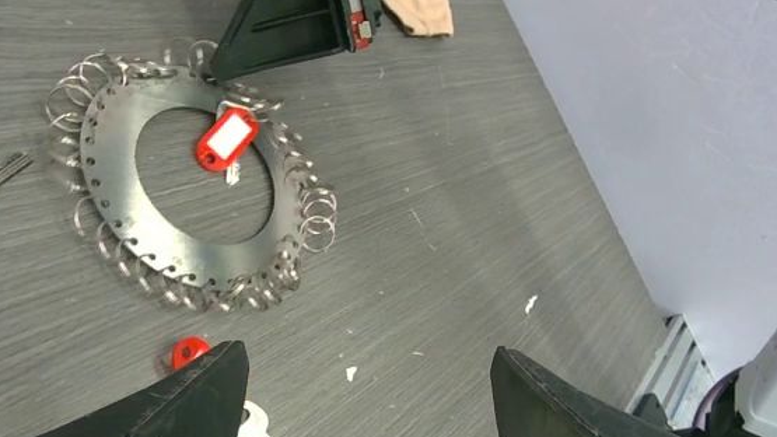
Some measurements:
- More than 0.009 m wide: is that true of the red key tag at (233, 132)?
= Yes.
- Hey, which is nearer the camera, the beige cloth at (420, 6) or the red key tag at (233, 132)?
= red key tag
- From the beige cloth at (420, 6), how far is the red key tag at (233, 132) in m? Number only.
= 0.310
